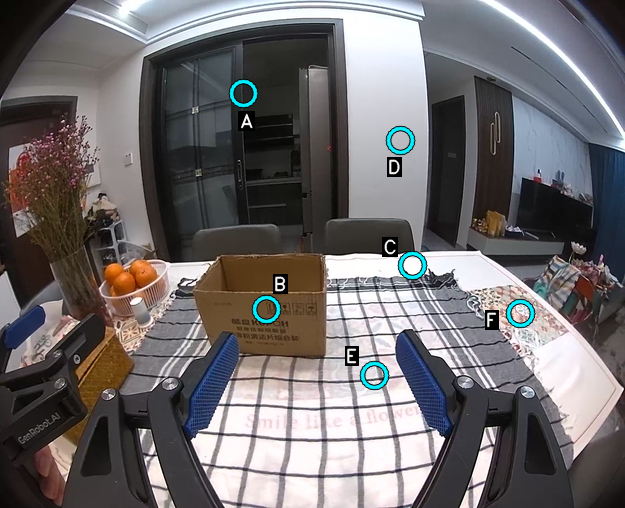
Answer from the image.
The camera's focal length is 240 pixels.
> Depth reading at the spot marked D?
1419 mm
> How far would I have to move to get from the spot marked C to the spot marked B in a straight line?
589 mm
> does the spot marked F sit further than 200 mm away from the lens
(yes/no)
Yes
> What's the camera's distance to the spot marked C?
793 mm
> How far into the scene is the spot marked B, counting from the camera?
385 mm
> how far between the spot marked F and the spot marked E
490 mm
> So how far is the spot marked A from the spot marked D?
2823 mm
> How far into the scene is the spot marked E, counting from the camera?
391 mm
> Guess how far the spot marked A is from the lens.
2821 mm
